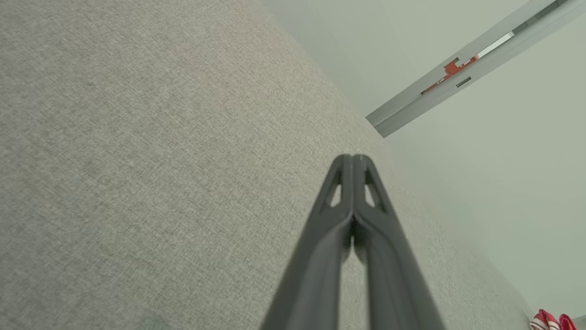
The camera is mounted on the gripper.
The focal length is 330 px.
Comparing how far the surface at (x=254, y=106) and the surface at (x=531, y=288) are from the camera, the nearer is the surface at (x=254, y=106).
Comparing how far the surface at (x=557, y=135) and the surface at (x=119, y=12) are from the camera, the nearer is the surface at (x=119, y=12).
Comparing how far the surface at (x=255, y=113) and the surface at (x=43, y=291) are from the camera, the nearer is the surface at (x=43, y=291).
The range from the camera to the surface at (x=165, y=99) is 23 cm.
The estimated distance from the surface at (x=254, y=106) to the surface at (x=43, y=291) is 19 cm.
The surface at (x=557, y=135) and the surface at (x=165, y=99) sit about 85 cm from each other.
